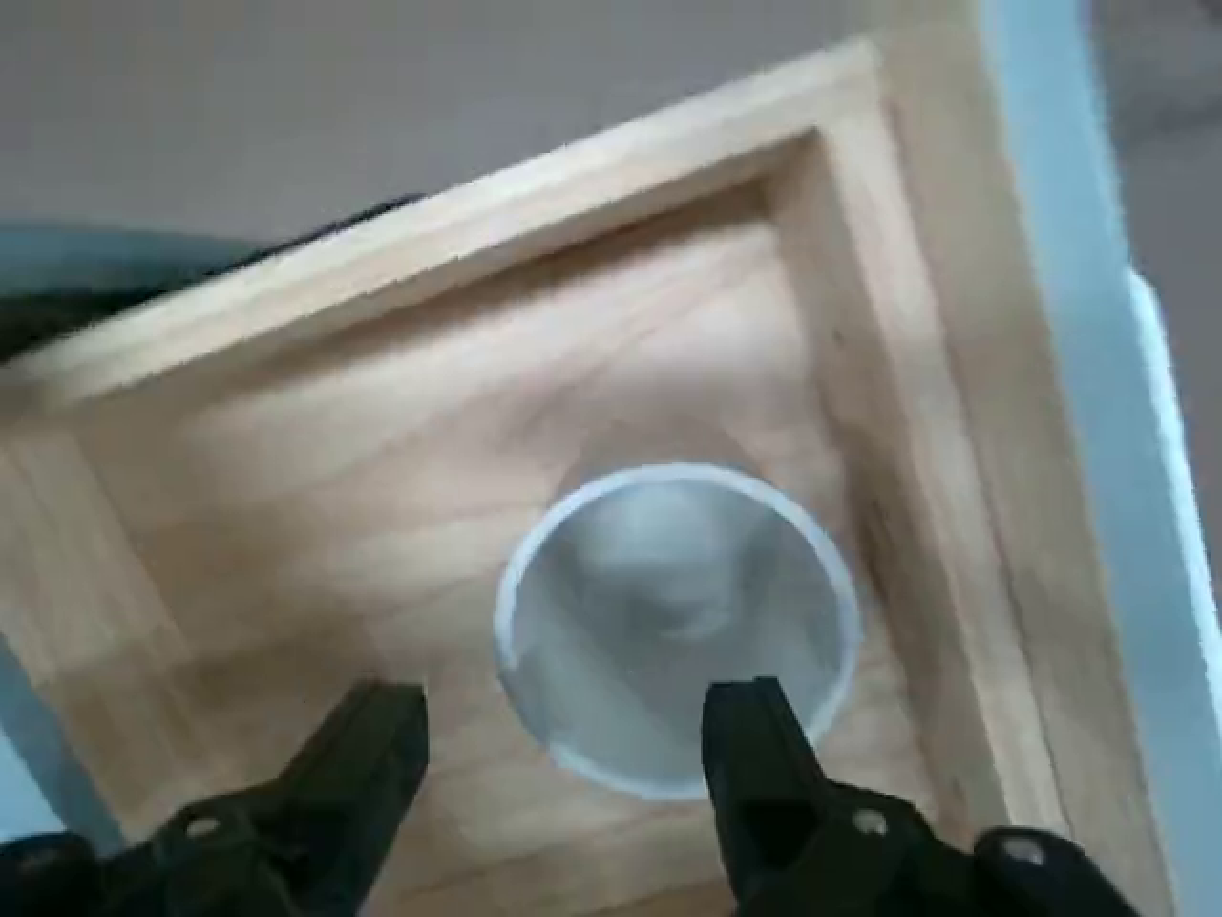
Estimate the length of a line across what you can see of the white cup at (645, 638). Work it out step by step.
Physical size: about 9.2 cm
Endpoints: (515, 704), (832, 545)
Apparent size = sqrt((832 - 515)^2 + (704 - 545)^2) = 355 px
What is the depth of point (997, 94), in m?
0.120
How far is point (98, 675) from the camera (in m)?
0.252
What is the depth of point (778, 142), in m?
0.168
